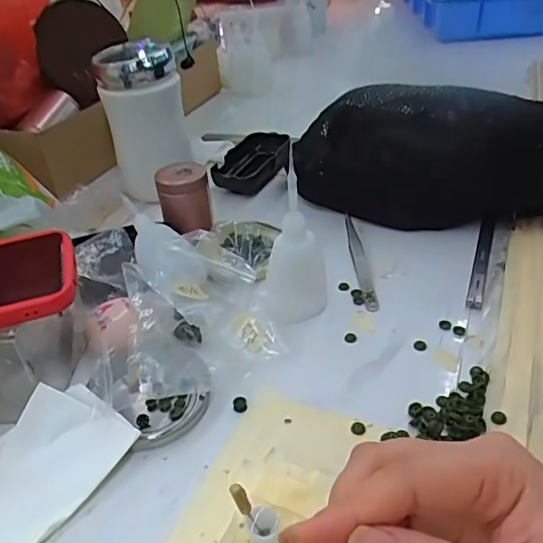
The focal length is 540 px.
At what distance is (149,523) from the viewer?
11.10 inches

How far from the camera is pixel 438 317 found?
38.7 cm

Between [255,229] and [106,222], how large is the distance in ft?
0.534

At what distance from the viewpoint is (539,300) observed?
39.2cm

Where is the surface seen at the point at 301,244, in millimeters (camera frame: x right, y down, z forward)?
(21, -18, 372)

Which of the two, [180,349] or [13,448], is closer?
[13,448]

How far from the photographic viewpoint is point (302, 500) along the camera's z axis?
24.9 centimetres

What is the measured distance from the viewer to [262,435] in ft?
1.047

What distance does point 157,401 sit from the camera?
13.52 inches

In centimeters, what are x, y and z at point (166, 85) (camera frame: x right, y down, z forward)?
(-9.6, -17.1, 50.1)

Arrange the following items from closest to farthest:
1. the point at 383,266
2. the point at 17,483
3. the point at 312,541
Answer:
the point at 312,541
the point at 17,483
the point at 383,266

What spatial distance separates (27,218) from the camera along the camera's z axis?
0.430 m

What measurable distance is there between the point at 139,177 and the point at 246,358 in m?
0.269

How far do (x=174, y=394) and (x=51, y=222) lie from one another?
8.04 inches

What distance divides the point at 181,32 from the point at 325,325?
46.5 centimetres

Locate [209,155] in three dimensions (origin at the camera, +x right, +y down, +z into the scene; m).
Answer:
(-0.072, -0.135, 0.630)

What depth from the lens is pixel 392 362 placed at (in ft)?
1.188

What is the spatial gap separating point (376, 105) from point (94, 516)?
0.420 meters

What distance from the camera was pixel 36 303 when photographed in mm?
302

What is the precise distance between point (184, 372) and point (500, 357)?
0.205 metres

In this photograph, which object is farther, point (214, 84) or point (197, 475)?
point (214, 84)

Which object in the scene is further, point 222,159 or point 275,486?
point 222,159

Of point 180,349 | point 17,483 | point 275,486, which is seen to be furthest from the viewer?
point 180,349
